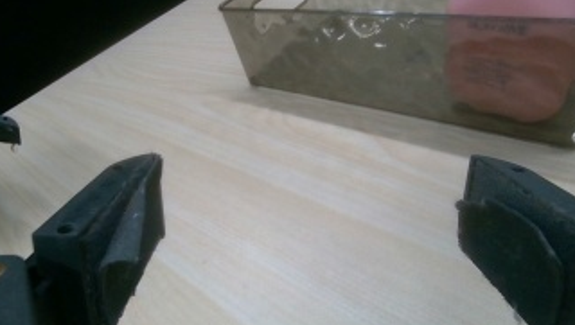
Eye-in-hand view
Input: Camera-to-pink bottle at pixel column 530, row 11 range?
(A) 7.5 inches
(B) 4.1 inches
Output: A
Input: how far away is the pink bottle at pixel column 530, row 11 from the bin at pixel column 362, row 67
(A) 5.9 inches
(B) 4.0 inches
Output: B
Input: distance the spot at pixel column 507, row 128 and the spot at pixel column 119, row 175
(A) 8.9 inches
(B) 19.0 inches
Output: A
